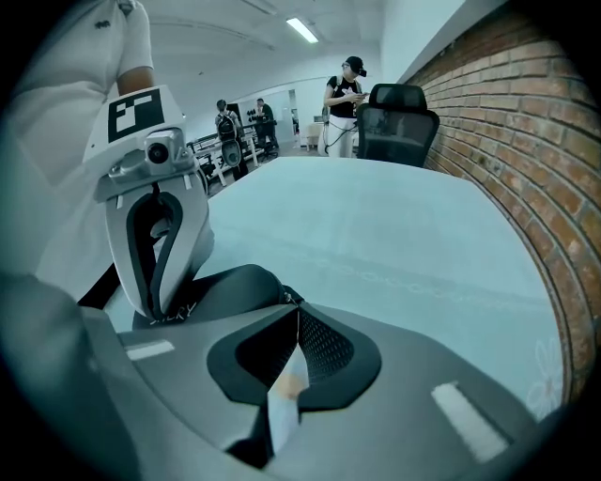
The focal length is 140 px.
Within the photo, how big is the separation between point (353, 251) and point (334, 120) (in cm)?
163.9

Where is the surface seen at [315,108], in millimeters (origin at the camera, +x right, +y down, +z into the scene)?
(372, -3361, 2989)

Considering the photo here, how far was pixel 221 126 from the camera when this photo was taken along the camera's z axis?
1.53 m

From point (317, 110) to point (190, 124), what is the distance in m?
3.24

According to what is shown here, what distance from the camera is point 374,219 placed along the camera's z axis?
0.22 meters

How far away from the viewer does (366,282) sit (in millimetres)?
144

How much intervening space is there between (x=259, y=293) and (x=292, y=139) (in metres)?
4.75

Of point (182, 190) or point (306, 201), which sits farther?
point (306, 201)

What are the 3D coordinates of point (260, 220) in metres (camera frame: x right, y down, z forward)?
(-0.073, -0.028, 0.245)

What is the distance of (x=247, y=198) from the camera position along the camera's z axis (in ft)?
1.02

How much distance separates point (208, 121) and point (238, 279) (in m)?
4.69

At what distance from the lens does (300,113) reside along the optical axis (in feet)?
10.27

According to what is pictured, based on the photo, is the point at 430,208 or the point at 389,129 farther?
the point at 389,129

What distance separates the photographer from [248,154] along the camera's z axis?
9.675 ft

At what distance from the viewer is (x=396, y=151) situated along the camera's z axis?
703 millimetres

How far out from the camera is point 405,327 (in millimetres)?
103
